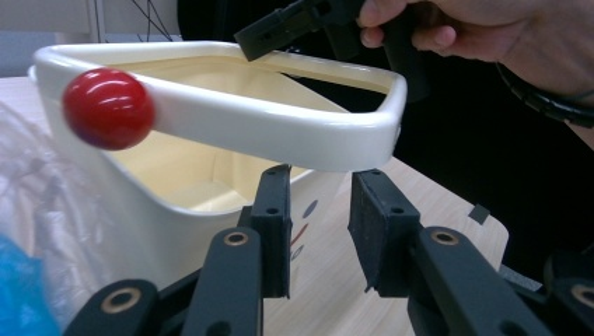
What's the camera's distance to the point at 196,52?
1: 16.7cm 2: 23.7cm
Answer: 2
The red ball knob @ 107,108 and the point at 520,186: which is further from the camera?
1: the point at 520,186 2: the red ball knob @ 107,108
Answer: 1
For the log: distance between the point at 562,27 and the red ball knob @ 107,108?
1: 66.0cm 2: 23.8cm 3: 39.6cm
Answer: 2
